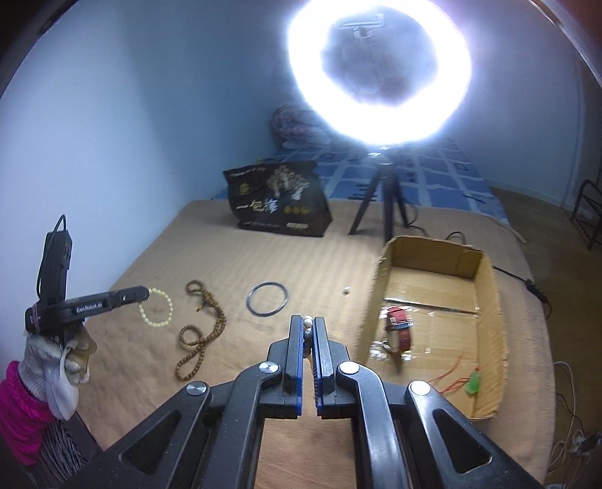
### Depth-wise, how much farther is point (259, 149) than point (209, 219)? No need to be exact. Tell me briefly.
I'd say 41 centimeters.

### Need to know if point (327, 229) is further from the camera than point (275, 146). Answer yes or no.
no

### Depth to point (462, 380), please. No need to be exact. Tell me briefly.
The camera is 21 centimeters from point (462, 380).

